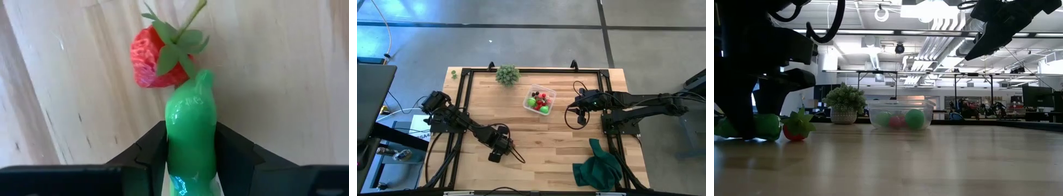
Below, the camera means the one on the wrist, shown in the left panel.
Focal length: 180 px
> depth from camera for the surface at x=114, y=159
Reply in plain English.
It's 6.2 centimeters away.
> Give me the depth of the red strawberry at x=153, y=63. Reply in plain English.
Roughly 8.3 centimeters.
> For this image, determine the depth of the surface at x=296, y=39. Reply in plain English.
Roughly 10.3 centimeters from the viewpoint.
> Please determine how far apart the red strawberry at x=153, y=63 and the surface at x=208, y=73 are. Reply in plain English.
About 2.9 centimeters.
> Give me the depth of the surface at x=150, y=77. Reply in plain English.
Estimated at 8.9 centimeters.
